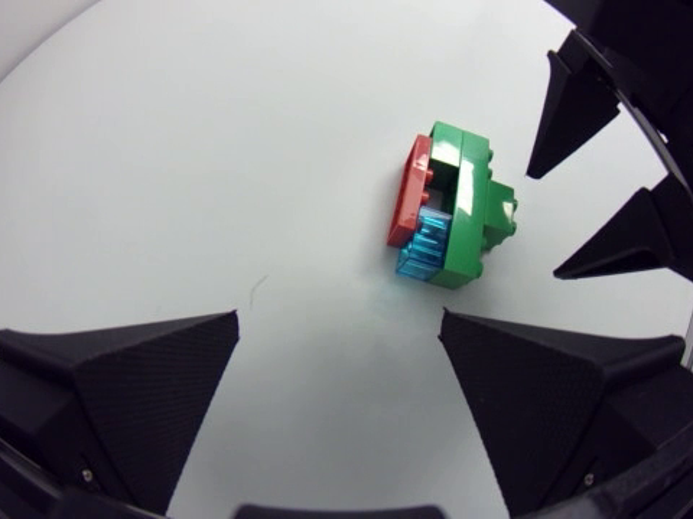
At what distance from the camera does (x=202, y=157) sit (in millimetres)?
205

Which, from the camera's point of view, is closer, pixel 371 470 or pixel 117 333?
pixel 117 333

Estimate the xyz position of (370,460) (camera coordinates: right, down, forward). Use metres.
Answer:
(0.014, 0.114, 0.160)

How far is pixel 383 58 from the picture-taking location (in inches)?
9.56

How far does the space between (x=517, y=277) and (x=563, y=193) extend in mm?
91

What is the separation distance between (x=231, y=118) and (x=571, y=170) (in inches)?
10.99

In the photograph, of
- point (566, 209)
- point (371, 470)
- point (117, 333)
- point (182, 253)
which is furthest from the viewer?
point (566, 209)

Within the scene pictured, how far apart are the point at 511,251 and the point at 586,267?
0.254ft

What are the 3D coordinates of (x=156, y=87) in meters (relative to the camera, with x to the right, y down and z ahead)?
(-0.166, -0.148, 0.222)

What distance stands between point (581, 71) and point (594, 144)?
0.169 meters

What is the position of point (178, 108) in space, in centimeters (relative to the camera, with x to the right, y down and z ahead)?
(-13.4, -11.8, 21.6)

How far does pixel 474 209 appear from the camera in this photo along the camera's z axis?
0.172 meters

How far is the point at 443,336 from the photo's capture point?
114 mm

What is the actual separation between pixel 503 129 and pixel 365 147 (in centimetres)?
11.9

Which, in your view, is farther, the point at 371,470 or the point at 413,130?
the point at 413,130

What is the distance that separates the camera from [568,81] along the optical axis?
0.414ft

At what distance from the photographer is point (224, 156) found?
0.206 meters

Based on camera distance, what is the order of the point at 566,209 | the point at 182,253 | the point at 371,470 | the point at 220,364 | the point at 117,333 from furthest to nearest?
1. the point at 566,209
2. the point at 182,253
3. the point at 371,470
4. the point at 220,364
5. the point at 117,333

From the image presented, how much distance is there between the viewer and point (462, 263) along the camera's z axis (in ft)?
0.537

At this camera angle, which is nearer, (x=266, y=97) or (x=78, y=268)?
(x=78, y=268)

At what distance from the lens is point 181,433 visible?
7.0cm

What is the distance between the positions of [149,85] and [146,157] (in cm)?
8.5

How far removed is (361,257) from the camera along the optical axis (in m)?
0.193
